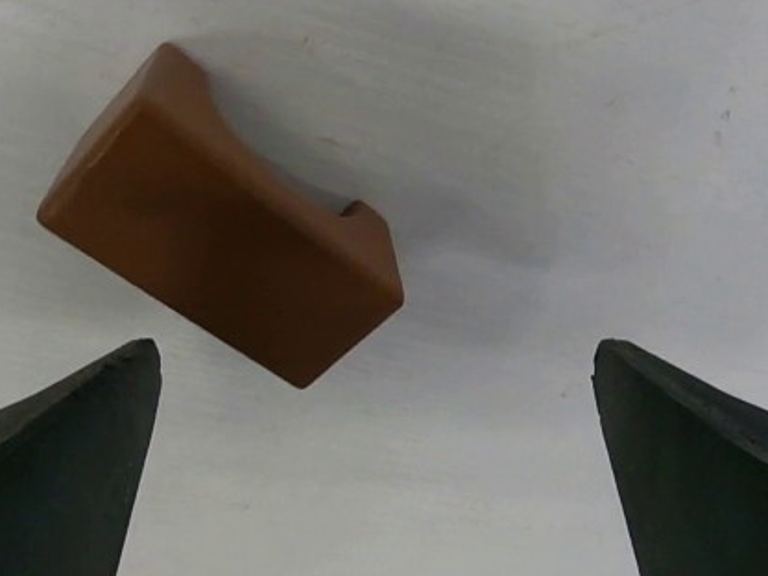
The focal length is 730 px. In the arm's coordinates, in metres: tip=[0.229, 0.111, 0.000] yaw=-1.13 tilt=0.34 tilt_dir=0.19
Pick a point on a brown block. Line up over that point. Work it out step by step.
Brown block: at (161, 194)
Spot straight below the gripper: (375, 293)
Error right in the image ≈ -0.035 m
Error up in the image ≈ 0.043 m
Image right, in the arm's axes = (cos(yaw), sin(yaw)) = (cos(-1.13), sin(-1.13)) = (0.427, -0.904)
Image up, in the arm's axes = (-sin(yaw), cos(yaw)) = (0.904, 0.427)
Move = error right × image right + error up × image up = -0.035 × (0.427, -0.904) + 0.043 × (0.904, 0.427) = (0.024, 0.050) m
New position = tip + move = (0.229, 0.111) + (0.024, 0.050) = (0.253, 0.161) m
Distance to move = √(0.024² + 0.050²) = 0.055 m
Already lined up (within 0.02 m)? 0.055 ≥ 0.02, so no
